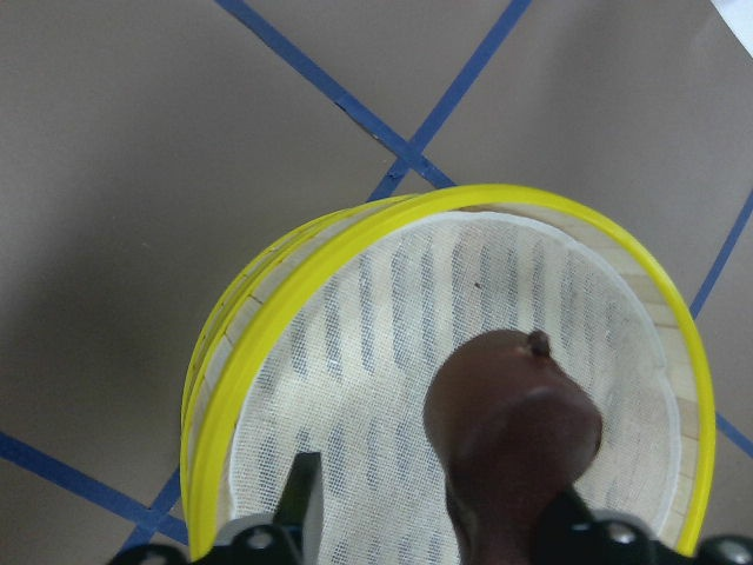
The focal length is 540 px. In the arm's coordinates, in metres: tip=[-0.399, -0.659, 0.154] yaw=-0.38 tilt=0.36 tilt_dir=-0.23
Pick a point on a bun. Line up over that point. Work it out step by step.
Bun: at (512, 424)
Going straight down, the gripper lands at: (421, 479)
Offset right in the picture ≈ 0.006 m
Offset up in the picture ≈ 0.027 m
Picture right, in the arm's axes = (cos(yaw), sin(yaw)) = (cos(-0.38), sin(-0.38)) = (0.929, -0.371)
Picture up, in the arm's axes = (-sin(yaw), cos(yaw)) = (0.371, 0.929)
Move = offset right × picture right + offset up × picture up = 0.006 × (0.929, -0.371) + 0.027 × (0.371, 0.929) = (0.016, 0.023) m
Target = tip + move = (-0.399, -0.659) + (0.016, 0.023) = (-0.383, -0.636) m
Distance to move = √(0.016² + 0.023²) = 0.028 m
Lined up before moving (within 0.02 m)? 0.028 ≥ 0.02, so no
